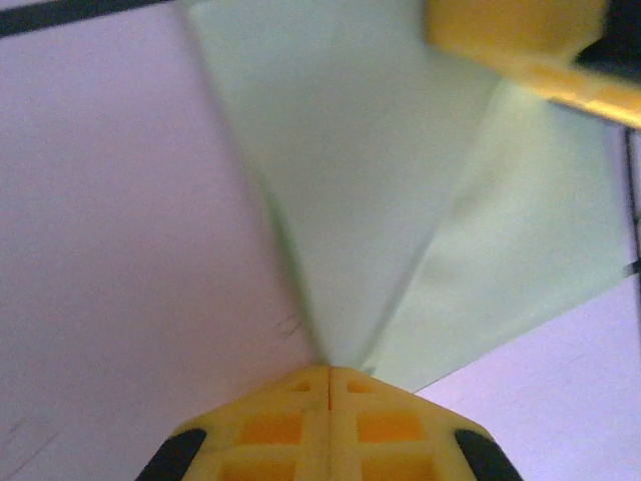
[request] Any idea how far the green paper near <401, 200> is from the spot at <380, 301> (mm)?
[reply] about 24 mm
[request] Is the spot at <168, 314> nearer to the point the photo was taken from than the spot at <533, 350>?
[reply] yes
[request] Could you tell me how far apart the spot at <533, 350> and the spot at <168, 314> really are (mm)?
[reply] about 100 mm
[request] Compute the depth of the spot at <435, 291> in camera coordinates. [mm]
[reply] about 100 mm
